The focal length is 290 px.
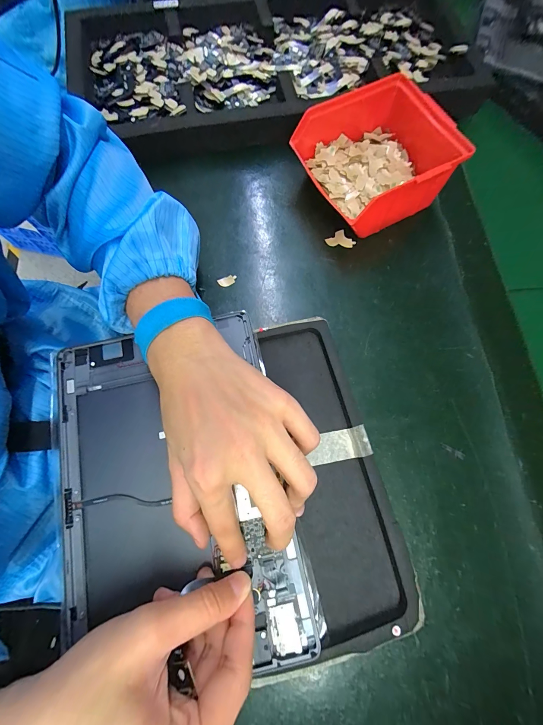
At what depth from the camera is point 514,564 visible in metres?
0.232

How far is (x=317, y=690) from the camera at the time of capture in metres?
0.208

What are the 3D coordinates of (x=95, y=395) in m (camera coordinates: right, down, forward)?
(-0.150, 0.028, 0.243)

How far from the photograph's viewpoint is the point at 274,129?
0.320 m

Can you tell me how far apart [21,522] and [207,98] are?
1.702 feet

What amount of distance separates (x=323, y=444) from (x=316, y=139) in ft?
1.025

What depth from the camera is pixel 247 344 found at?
0.820ft

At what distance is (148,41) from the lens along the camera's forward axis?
1.167 ft

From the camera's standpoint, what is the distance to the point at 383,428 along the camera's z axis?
26.0 centimetres

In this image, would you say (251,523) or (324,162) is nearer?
(251,523)

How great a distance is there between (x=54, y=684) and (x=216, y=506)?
10.7 centimetres

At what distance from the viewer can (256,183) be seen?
32.7cm

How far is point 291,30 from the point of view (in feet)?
1.205

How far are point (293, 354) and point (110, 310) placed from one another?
0.152 metres

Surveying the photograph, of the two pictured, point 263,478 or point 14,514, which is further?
point 14,514

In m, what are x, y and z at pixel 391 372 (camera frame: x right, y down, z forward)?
(0.117, 0.010, 0.278)

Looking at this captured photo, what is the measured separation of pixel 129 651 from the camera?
148 millimetres

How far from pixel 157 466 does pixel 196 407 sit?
8.8cm

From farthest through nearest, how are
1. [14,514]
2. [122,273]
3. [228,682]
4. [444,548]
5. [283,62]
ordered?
[283,62] > [14,514] > [444,548] > [122,273] > [228,682]

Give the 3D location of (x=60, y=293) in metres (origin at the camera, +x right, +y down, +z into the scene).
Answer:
(-0.308, -0.100, 0.417)

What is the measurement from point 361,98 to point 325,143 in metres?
0.048

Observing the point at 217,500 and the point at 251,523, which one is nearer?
the point at 217,500

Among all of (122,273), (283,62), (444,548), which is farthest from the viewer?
(283,62)
